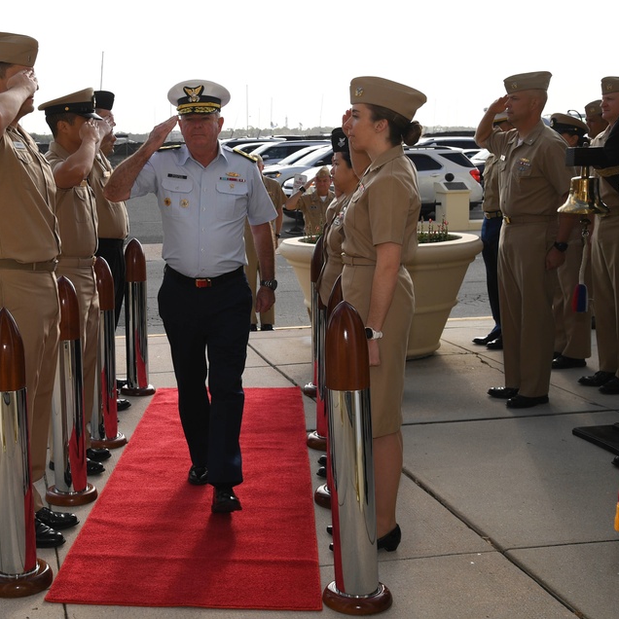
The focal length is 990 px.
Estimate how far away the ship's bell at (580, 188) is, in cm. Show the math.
Endpoints: (557, 209), (608, 209)
Actual size ~ 31.1 cm
Size in the image = 608 - 557 = 51 px
Distance from the camera = focal length * actual size / size in the image = 990 * 31.1 / 51 = 603.7 cm
